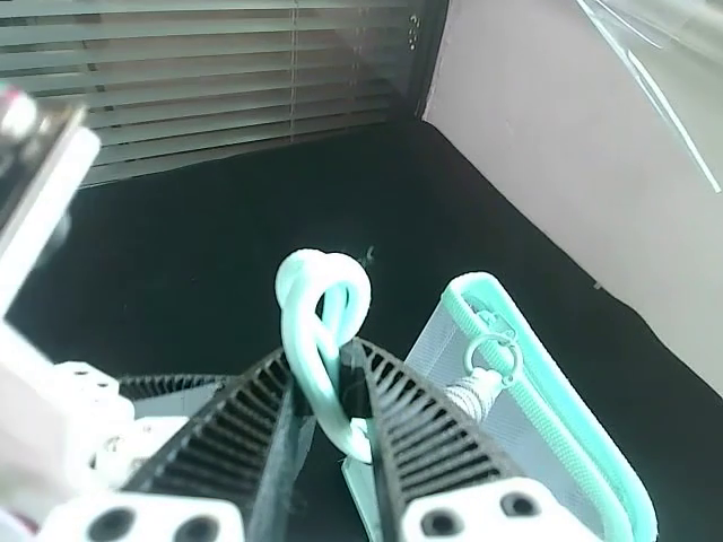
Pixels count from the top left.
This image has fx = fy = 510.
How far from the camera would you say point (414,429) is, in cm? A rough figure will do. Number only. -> 10
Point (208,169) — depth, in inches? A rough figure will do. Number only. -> 24
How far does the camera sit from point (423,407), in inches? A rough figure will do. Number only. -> 4
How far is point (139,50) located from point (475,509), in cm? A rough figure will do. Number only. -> 57
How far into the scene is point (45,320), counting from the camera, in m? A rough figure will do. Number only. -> 0.44
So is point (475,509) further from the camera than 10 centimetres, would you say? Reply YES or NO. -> NO
